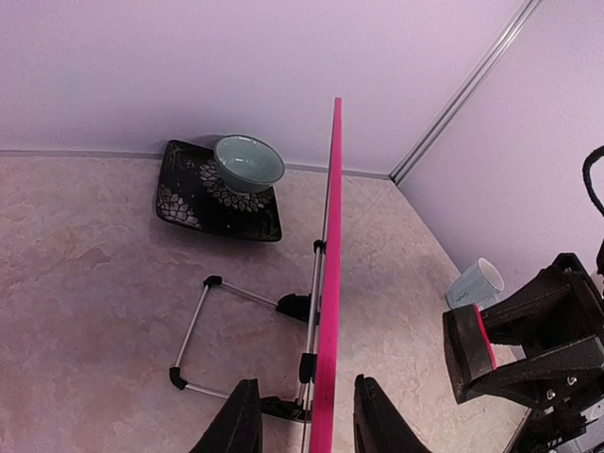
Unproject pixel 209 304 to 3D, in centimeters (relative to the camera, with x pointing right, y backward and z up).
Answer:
(-11.6, -39.3, -9.5)

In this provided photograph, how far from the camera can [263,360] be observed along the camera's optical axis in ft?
1.236

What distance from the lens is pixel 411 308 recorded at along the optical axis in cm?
58.2

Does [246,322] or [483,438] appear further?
[483,438]

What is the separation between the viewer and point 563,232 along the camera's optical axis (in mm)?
622

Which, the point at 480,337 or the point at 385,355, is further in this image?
the point at 385,355

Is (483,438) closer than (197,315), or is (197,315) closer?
(197,315)

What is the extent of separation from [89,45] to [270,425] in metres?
0.529

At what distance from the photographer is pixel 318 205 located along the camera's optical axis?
0.656 metres

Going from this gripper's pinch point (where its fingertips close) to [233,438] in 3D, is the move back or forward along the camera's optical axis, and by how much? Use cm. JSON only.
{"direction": "back", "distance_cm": 3.0}

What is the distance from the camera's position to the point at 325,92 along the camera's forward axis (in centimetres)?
61.6

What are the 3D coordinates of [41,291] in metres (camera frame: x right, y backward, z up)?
(-0.287, -0.284, -0.070)

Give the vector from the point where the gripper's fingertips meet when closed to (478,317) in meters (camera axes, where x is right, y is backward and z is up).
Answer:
(0.086, -0.051, 0.006)

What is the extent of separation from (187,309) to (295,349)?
0.479 feet

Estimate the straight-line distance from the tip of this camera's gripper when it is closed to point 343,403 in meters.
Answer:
0.343

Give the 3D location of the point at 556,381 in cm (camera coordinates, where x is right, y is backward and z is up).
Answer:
(15.1, -14.3, -9.2)

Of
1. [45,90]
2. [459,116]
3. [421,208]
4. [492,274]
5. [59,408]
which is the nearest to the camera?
[59,408]

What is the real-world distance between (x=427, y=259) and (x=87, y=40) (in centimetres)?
77.2

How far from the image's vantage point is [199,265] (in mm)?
424

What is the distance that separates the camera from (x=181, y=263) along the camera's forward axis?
41.3cm

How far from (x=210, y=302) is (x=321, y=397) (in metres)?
0.329

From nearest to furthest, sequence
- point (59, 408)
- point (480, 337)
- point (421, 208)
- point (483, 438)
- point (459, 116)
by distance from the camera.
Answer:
point (480, 337) → point (59, 408) → point (483, 438) → point (459, 116) → point (421, 208)

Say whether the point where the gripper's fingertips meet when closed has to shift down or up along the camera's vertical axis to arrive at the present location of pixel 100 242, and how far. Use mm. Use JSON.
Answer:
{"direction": "up", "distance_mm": 32}

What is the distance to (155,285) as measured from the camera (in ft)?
1.216

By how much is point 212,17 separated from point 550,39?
79.9 cm

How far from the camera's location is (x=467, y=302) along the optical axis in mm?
611

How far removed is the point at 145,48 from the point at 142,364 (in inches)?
16.13
